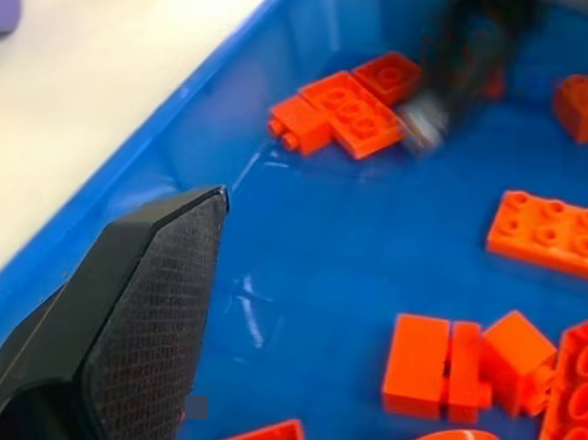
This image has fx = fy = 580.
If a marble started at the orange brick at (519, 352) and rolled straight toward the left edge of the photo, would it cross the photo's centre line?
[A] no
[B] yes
B
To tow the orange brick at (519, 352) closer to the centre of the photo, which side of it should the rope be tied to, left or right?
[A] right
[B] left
B
